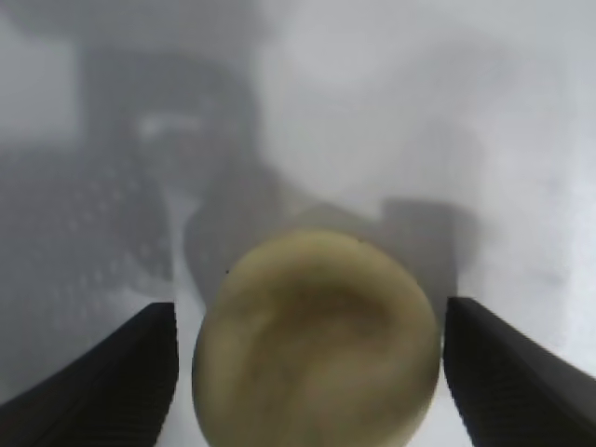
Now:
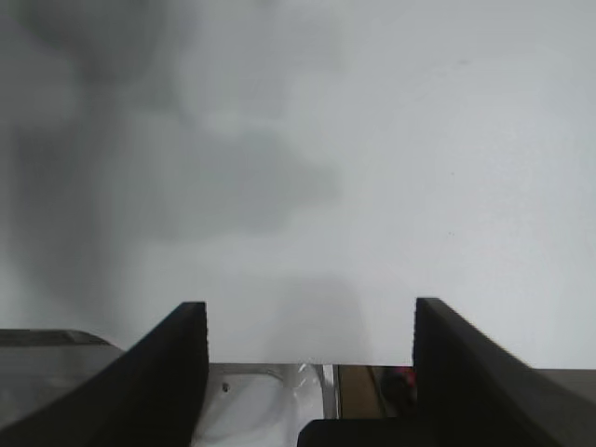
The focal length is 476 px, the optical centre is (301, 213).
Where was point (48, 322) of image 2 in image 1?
out of view
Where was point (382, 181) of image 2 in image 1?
out of view
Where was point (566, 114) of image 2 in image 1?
out of view
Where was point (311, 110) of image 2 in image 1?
out of view
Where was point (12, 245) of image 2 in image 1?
out of view
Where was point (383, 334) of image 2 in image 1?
out of view
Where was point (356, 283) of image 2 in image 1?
out of view
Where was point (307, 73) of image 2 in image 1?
out of view
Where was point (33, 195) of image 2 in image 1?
out of view
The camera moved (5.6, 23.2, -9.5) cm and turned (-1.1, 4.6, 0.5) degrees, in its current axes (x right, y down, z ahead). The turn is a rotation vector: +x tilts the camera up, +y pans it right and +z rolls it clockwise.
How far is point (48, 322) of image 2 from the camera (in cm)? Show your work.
Same point in image 1: out of view, so can't triangulate
Estimated depth ≈ 29.5 cm
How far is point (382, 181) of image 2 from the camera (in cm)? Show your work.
Same point in image 1: out of view, so can't triangulate
Estimated depth ≈ 26.4 cm
